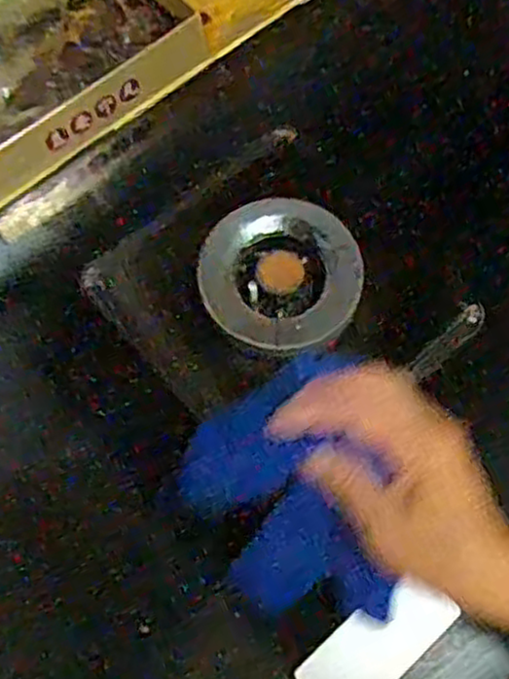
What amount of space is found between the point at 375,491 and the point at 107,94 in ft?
1.17

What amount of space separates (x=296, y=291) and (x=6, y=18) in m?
0.30

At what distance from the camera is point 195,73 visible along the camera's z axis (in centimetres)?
56.8

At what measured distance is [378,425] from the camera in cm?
34.1

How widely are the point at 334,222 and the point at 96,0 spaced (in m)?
0.27

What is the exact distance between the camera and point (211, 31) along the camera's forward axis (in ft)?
1.81

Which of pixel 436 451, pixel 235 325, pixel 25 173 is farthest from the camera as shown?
pixel 25 173

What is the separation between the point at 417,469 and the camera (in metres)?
0.34

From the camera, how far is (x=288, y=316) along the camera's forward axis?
0.47m

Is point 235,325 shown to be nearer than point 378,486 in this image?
No

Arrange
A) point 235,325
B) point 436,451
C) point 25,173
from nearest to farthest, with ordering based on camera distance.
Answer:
point 436,451 < point 235,325 < point 25,173

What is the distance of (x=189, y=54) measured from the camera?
0.56 m

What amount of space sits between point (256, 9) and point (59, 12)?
14.7 cm

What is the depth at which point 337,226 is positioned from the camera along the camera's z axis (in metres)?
0.48

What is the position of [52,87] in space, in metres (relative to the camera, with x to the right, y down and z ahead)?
(-0.151, -0.189, 0.586)

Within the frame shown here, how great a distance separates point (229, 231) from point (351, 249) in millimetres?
80

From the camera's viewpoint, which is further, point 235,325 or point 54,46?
point 54,46

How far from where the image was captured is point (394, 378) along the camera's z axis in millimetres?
352

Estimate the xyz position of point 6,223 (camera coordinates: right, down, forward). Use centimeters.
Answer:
(-17.8, -8.3, 55.8)

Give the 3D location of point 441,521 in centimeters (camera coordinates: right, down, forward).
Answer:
(8.6, 8.4, 33.3)

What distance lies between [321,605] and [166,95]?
37.8cm

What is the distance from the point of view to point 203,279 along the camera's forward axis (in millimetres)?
472

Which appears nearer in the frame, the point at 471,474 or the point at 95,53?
the point at 471,474
